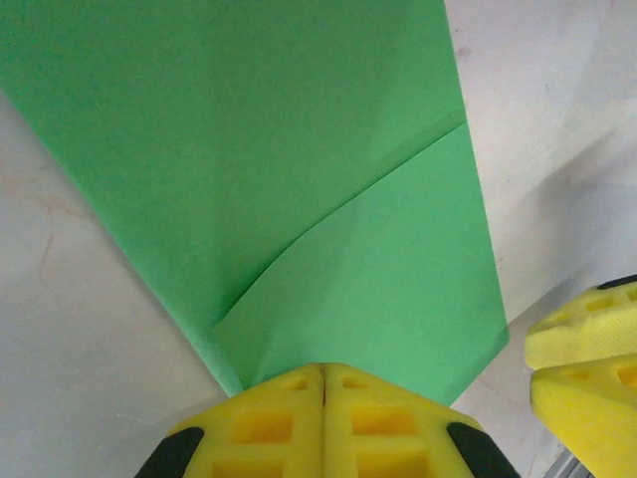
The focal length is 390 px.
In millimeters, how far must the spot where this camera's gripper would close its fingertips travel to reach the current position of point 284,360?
13

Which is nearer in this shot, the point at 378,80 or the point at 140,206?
the point at 140,206

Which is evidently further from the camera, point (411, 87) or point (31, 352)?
point (411, 87)

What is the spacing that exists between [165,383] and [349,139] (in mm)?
69

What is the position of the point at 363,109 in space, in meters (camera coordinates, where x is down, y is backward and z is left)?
(-0.032, -0.095, -0.011)

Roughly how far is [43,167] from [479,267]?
12.7cm

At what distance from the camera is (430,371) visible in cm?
13.5

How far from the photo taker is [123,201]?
71 millimetres

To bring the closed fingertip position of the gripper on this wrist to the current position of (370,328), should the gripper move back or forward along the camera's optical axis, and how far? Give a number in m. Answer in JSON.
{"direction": "forward", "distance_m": 0.020}

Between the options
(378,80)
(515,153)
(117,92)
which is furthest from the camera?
(515,153)

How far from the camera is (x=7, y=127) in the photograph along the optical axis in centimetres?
6.0

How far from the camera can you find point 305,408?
0.070 m

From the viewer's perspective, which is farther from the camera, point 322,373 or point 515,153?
point 515,153

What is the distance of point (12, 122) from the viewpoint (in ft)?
0.198

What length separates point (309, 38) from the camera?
84mm

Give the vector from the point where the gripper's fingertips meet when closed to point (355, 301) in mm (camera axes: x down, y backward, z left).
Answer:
(-18, -15, -9)

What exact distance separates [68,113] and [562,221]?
0.572 ft

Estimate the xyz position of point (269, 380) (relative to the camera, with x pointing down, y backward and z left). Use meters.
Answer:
(0.030, -0.081, 0.010)

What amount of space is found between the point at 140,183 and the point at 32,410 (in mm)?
46

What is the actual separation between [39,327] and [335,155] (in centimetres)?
6.9

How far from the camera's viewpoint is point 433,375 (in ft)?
0.447

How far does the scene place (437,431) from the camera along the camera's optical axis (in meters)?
0.061

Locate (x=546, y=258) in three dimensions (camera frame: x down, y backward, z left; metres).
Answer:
(0.008, -0.162, -0.095)

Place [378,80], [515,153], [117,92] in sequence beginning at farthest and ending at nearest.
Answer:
[515,153] → [378,80] → [117,92]

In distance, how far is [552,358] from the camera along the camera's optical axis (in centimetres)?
14.1

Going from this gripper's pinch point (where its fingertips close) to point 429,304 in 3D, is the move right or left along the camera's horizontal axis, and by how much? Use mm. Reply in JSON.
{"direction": "right", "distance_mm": 34}

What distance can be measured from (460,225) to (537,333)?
2.15 inches
